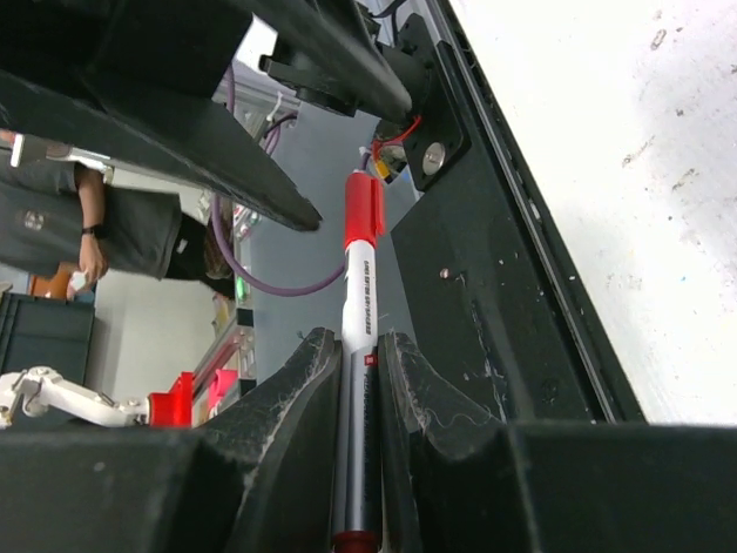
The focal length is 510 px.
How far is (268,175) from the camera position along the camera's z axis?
0.180 meters

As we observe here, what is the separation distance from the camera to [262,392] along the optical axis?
0.302ft

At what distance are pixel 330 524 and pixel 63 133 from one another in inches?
5.44

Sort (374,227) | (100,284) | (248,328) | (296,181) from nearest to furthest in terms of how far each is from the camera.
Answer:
(374,227) < (296,181) < (248,328) < (100,284)

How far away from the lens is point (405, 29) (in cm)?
53.4

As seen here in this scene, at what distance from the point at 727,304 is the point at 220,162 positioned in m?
0.239

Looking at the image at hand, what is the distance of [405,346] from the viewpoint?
0.400 feet

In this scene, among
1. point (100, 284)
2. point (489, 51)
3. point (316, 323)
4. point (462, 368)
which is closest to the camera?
point (462, 368)

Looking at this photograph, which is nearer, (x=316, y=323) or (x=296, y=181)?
(x=316, y=323)

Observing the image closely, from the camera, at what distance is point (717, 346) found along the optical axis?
0.795 ft

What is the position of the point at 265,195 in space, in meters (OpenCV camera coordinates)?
(-0.034, -0.027, 0.169)

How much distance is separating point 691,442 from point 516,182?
0.364m

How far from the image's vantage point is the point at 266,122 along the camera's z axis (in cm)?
87.4

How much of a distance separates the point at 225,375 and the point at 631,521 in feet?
2.903

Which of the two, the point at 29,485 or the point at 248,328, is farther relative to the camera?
the point at 248,328

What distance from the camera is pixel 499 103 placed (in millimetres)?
407

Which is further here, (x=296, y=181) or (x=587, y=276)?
(x=296, y=181)

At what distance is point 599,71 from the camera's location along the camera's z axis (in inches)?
12.94

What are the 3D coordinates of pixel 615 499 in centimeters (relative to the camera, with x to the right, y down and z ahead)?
(1.4, 1.3, 2.9)

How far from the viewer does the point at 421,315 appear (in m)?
0.441

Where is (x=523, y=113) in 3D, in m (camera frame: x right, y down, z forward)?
(0.117, -0.123, 0.381)

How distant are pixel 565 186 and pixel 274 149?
63.4cm

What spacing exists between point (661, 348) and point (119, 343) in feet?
8.562
